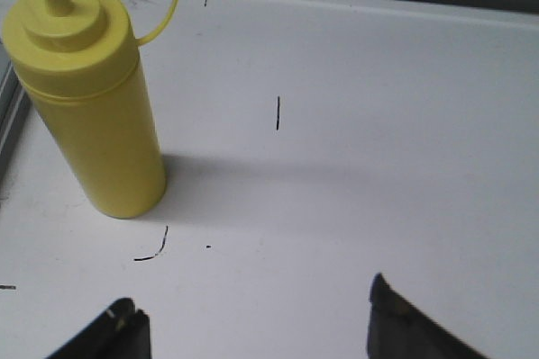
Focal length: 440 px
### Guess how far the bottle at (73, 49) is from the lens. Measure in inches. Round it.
8 inches

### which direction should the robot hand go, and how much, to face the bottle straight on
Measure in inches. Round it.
3 inches left / 3 inches up

